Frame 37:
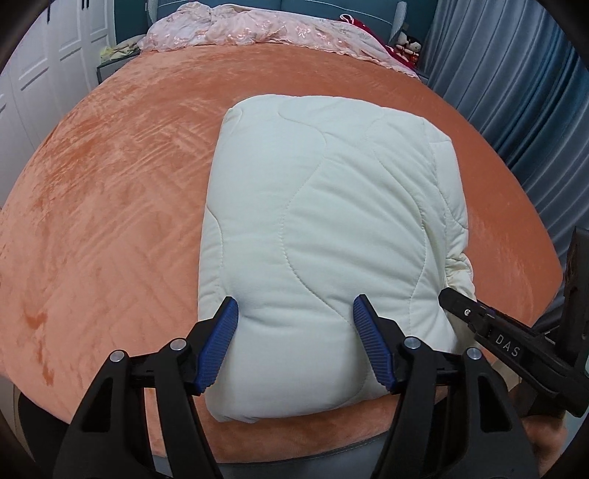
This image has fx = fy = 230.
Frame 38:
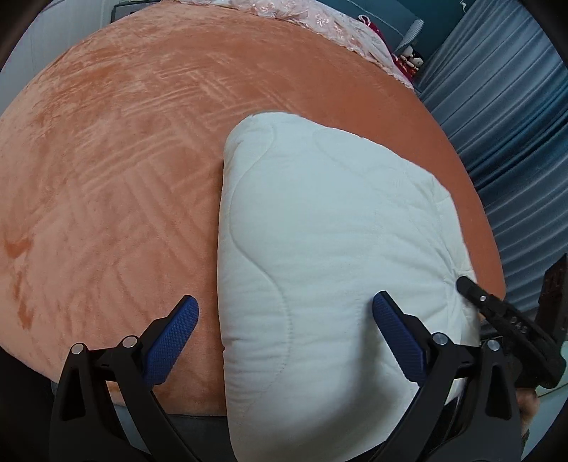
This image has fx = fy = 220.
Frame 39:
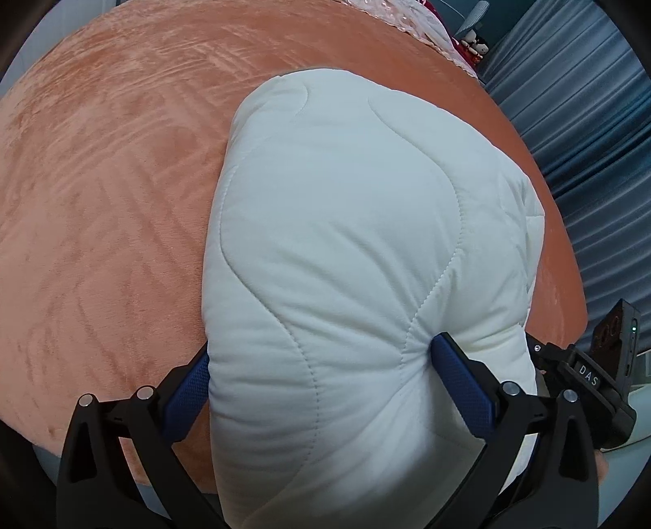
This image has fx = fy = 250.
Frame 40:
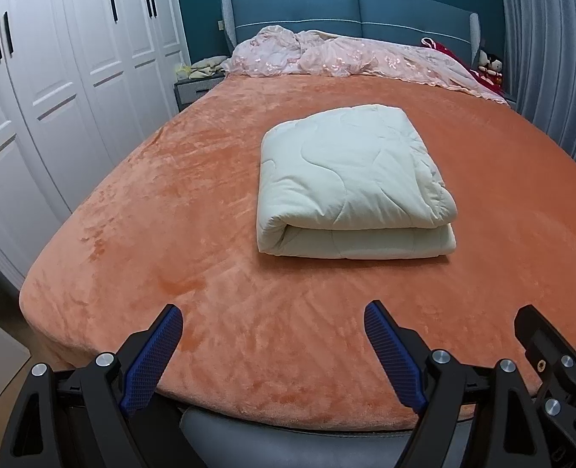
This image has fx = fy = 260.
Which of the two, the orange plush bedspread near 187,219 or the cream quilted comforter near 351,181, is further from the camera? The orange plush bedspread
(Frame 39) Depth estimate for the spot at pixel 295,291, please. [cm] Approximately 9.2 centimeters
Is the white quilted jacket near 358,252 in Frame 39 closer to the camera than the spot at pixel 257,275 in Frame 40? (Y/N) Y
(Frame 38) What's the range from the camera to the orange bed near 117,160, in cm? Approximately 18.9 centimeters
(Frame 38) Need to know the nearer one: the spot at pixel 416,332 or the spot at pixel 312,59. The spot at pixel 416,332
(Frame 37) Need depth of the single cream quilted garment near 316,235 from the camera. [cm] Approximately 13.4 centimeters
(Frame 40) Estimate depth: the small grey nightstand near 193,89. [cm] Approximately 164.2 centimeters
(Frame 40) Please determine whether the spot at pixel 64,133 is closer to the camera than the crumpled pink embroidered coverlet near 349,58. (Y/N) Y
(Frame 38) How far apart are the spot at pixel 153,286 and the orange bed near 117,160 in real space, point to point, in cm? Approximately 15.5 centimeters
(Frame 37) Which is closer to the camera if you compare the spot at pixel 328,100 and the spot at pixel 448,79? The spot at pixel 328,100
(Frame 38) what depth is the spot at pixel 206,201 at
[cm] Approximately 21.5 centimeters
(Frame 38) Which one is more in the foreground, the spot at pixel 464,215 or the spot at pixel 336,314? The spot at pixel 336,314
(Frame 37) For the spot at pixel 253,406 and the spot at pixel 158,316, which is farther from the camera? The spot at pixel 158,316
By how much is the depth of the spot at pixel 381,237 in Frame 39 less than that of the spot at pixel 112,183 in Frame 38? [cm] 7.7 centimeters
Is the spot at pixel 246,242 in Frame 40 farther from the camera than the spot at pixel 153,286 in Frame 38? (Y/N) Y
